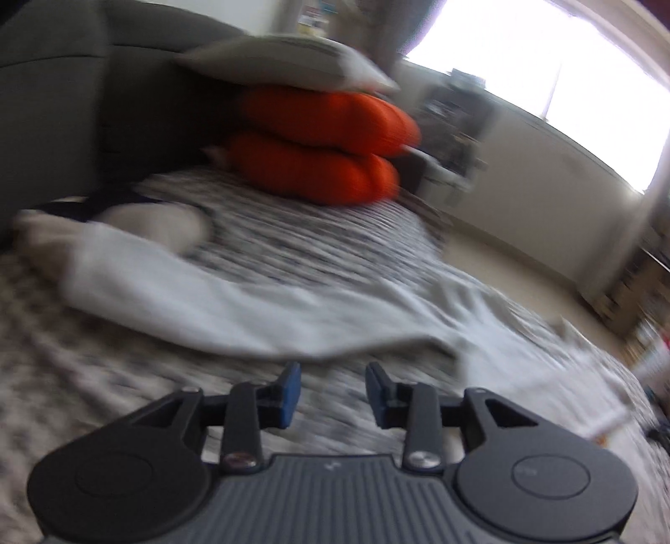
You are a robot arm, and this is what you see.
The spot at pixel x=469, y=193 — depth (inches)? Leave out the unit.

80.1

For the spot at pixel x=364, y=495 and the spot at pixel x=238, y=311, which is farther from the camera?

spot at pixel x=238, y=311

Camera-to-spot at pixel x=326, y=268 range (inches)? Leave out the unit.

14.7

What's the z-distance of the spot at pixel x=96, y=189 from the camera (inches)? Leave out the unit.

15.1

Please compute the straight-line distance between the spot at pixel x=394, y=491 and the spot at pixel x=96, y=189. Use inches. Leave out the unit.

22.0

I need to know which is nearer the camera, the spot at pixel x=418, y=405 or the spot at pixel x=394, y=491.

spot at pixel x=394, y=491

